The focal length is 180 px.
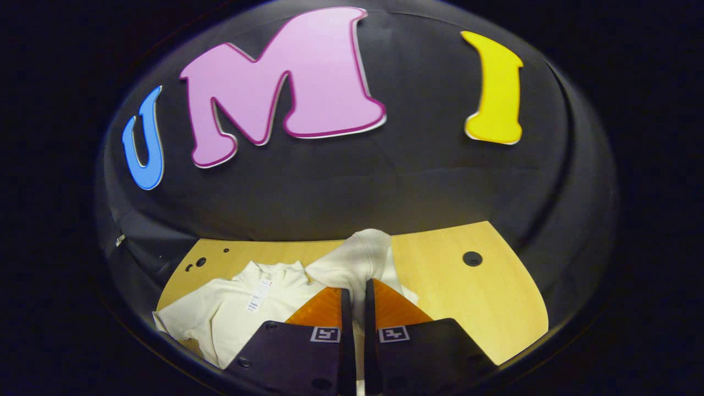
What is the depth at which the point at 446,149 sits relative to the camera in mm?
283

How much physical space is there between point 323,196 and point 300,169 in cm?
8.1

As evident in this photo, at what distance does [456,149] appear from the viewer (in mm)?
282

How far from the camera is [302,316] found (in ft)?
0.253

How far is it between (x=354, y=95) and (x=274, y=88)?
12.4 centimetres

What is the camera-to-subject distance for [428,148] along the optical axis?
28.2 cm

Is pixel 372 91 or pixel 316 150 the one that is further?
pixel 316 150

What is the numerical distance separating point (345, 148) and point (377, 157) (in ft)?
0.191

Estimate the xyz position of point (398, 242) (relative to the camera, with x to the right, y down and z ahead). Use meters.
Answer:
(0.118, 0.119, 0.436)

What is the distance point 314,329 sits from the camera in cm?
6.2

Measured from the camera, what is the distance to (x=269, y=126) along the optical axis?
9.17 inches

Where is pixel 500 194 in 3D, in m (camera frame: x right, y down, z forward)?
(0.410, -0.025, 0.362)

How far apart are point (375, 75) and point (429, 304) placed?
1.485 feet

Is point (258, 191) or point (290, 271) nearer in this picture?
point (258, 191)

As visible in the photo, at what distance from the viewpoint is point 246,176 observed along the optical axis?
0.300m

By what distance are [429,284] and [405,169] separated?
268 mm

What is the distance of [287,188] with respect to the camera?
0.330 metres

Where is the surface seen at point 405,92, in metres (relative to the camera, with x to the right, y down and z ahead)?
(0.081, -0.192, 0.212)

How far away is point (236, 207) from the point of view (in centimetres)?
36.2

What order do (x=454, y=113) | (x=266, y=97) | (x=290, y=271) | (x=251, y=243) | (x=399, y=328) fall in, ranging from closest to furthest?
(x=399, y=328) → (x=266, y=97) → (x=454, y=113) → (x=290, y=271) → (x=251, y=243)

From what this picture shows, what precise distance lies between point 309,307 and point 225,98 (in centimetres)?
34.0

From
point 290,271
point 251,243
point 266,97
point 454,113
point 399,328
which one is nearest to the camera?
point 399,328
